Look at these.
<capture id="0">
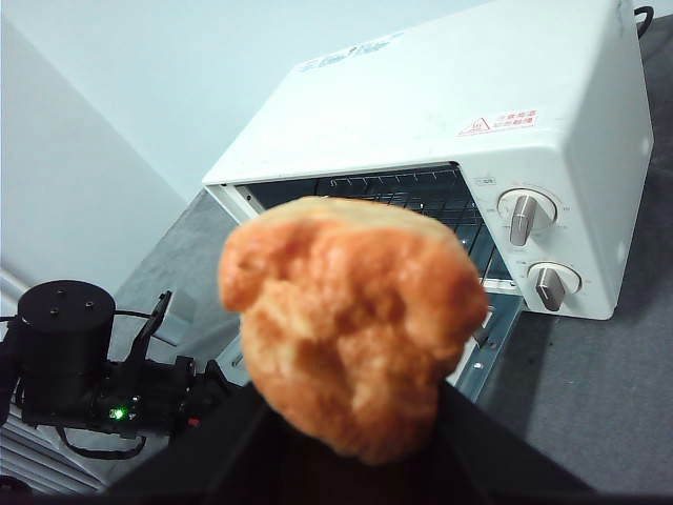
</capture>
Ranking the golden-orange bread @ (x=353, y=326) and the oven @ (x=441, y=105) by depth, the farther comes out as the oven.
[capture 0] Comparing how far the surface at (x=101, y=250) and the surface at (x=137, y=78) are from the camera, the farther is the surface at (x=101, y=250).
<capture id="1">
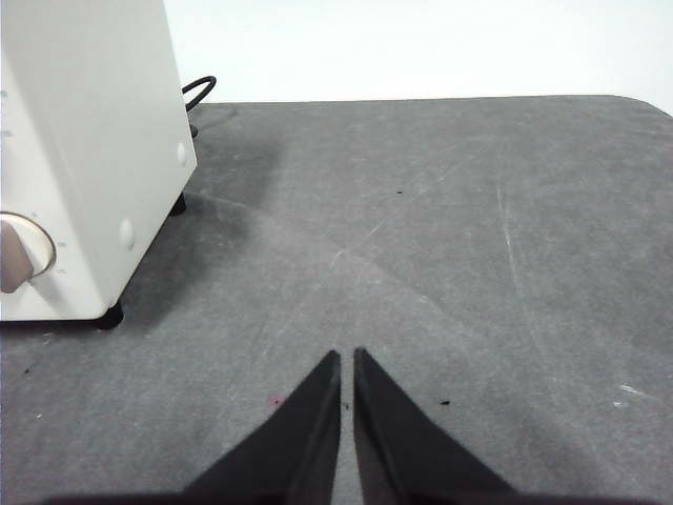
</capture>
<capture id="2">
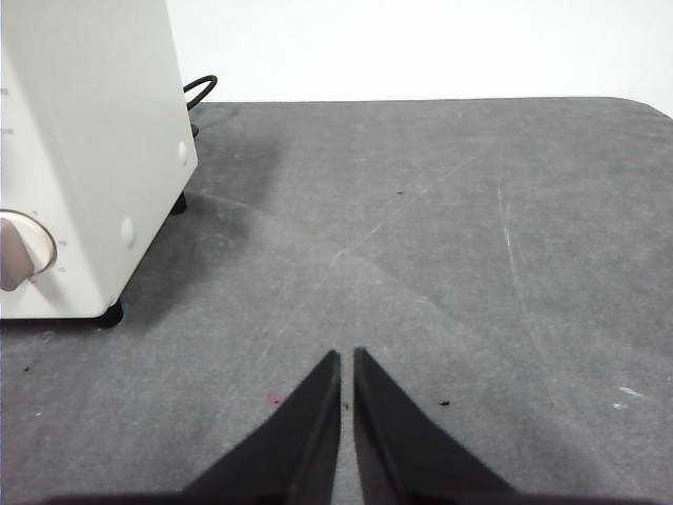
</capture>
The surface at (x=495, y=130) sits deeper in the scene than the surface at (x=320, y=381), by 48.0 cm.
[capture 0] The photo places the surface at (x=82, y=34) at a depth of 100.1 cm.
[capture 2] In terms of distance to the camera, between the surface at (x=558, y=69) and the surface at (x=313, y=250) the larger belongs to the surface at (x=558, y=69).
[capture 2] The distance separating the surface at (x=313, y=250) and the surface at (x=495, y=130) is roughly 33.1 cm.
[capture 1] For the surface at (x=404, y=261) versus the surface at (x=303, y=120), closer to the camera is the surface at (x=404, y=261).
